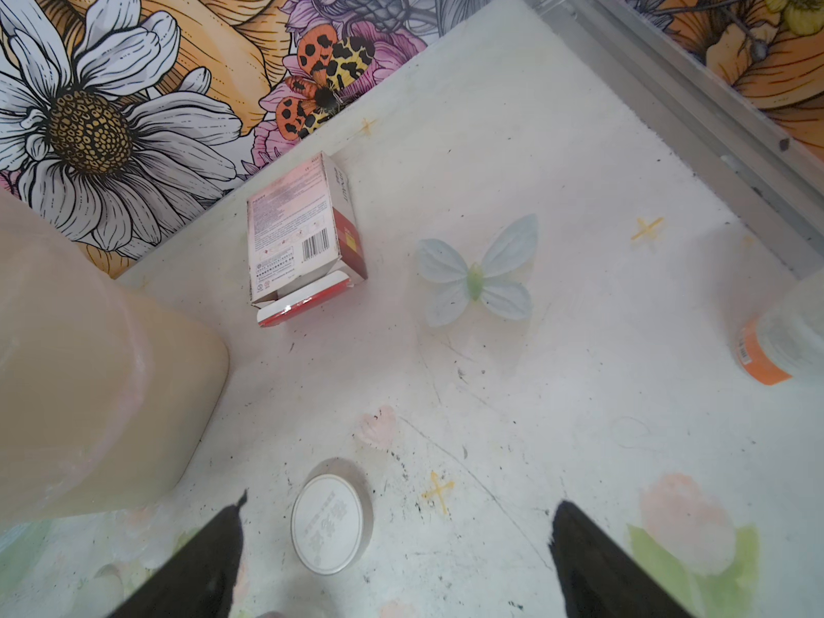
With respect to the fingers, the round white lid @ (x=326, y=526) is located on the left.
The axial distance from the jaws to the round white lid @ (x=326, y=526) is 0.108 meters.
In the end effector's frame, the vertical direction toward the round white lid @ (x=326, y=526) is down.
